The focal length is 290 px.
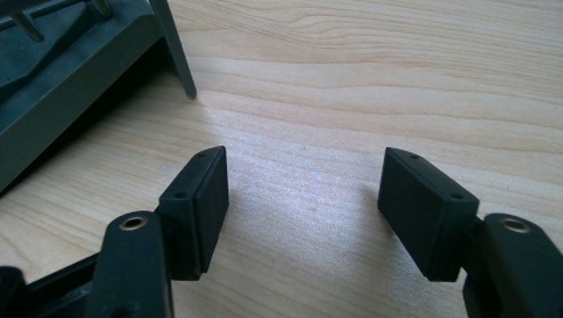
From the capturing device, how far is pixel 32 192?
0.352 ft

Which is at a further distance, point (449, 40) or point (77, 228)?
point (449, 40)

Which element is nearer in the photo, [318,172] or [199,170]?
[199,170]

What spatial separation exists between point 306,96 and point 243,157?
41 mm

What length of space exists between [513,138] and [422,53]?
5.7cm

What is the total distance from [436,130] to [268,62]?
0.08m

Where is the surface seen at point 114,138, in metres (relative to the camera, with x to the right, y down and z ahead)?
(-0.069, -0.009, 0.119)

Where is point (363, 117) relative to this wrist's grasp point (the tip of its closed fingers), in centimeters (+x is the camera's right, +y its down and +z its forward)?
(2.7, -2.7, 1.2)

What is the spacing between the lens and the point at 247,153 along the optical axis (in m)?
0.12

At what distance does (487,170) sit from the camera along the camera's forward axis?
0.11m

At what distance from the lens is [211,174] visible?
7.7cm

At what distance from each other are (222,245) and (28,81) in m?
0.08

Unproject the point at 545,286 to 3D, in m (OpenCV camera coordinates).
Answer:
(0.044, 0.021, 0.047)

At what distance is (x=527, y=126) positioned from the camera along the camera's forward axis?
123 millimetres

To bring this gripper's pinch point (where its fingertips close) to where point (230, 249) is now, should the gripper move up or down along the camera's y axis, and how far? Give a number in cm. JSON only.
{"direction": "down", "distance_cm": 2.2}

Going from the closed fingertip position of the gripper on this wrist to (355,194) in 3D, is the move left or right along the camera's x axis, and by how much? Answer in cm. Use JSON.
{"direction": "right", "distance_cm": 1.9}

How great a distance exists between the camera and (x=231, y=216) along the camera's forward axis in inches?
4.05

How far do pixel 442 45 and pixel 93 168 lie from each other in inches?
6.80

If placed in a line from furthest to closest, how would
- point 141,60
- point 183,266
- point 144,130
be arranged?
point 141,60, point 144,130, point 183,266

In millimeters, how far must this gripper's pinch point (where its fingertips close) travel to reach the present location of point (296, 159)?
9

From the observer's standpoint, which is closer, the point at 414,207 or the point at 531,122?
the point at 414,207

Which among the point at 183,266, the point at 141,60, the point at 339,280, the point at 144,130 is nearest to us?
the point at 183,266

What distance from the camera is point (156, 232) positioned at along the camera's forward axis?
0.193ft

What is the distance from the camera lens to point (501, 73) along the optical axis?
0.453ft

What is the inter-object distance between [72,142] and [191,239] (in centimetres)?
8.8

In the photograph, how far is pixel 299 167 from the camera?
0.11 meters

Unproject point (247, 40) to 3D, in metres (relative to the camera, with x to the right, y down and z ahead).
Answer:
(-0.017, -0.062, 0.149)
